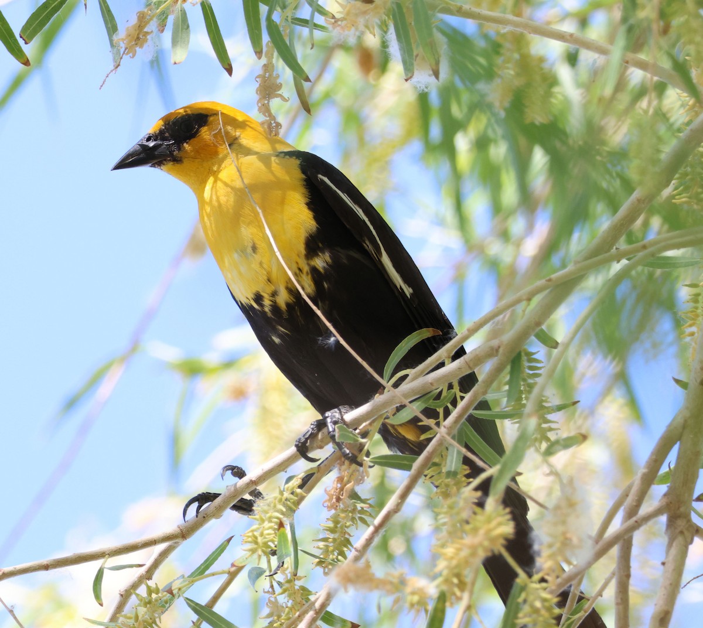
Q: How much length does the bird have?
A: ~225 mm
Q: Give me the width of the bird, please.
A: ~58 mm
